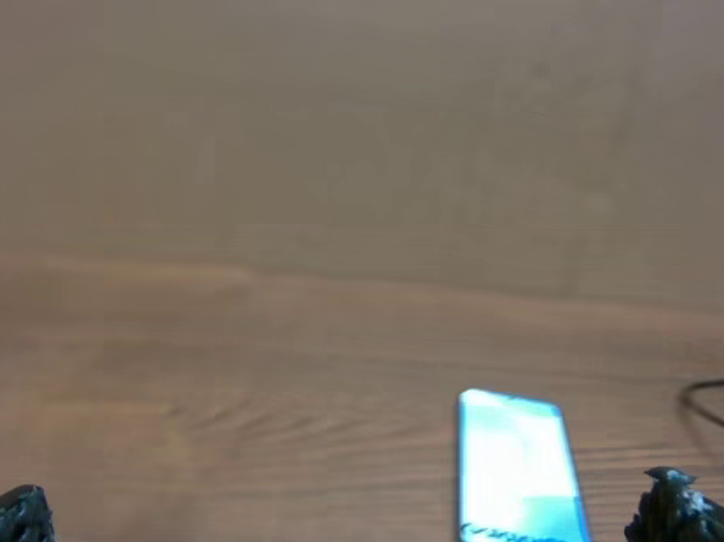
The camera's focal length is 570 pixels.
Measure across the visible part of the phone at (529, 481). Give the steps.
Real span ≈ 7.9 cm
Edges: (460, 483), (577, 481)
Span in the image = √((577 − 460)² + (483 − 481)²) = 117 px
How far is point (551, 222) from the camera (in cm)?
62.1
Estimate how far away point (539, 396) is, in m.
0.470
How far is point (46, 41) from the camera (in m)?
0.533
